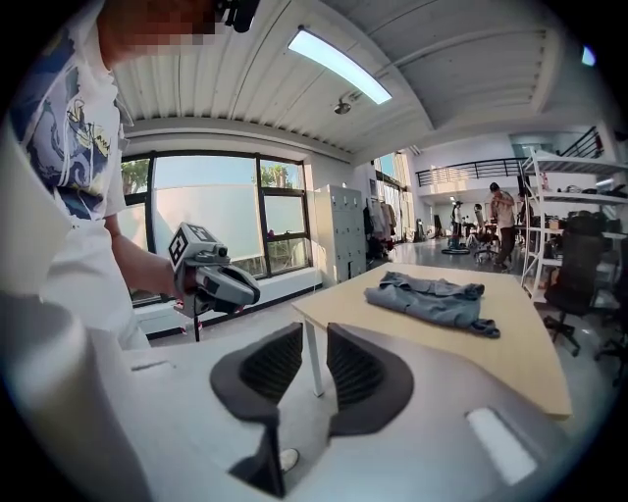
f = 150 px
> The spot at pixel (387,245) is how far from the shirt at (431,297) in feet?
11.6
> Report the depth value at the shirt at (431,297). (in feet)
1.7
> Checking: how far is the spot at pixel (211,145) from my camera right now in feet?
5.5
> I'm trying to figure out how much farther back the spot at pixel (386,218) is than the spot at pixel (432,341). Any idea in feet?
10.5
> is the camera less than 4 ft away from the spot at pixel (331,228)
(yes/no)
No
